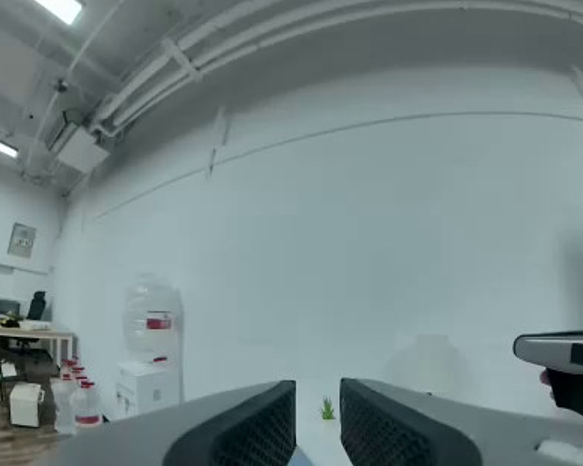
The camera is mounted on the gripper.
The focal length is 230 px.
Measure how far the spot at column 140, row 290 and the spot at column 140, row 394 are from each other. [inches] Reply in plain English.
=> Straight-line distance, the spot at column 140, row 290 to the spot at column 140, row 394: 22.1 in.
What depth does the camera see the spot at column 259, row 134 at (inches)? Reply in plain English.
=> The distance from the camera to the spot at column 259, row 134 comes out to 59.2 in.
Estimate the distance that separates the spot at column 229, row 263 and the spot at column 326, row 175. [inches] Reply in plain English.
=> distance from the spot at column 229, row 263 to the spot at column 326, row 175 is roughly 27.7 in
